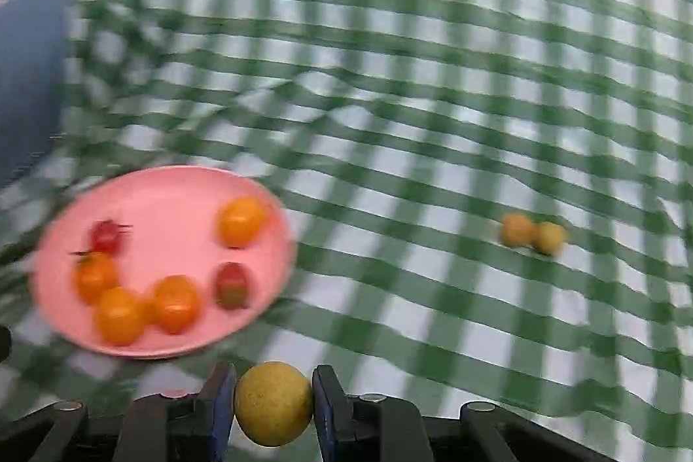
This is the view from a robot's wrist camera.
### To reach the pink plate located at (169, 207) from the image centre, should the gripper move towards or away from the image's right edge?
away from

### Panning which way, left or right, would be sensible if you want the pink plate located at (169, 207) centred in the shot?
left

